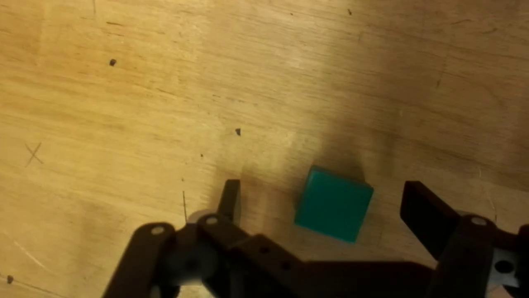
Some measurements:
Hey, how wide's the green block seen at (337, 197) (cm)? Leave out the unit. 3.4
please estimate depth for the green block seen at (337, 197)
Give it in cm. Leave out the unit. 15.9
